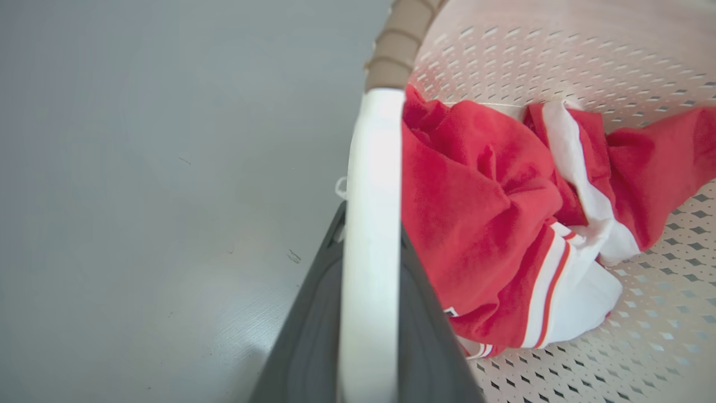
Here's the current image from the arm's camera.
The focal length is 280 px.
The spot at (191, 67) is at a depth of 274 mm.
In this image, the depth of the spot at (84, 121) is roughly 258 mm.
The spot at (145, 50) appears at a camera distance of 269 mm.
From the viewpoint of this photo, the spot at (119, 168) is 260 mm away.
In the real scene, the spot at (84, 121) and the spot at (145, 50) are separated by 93 mm, point to point.
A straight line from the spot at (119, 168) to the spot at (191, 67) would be 123 mm long.
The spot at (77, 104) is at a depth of 258 mm.
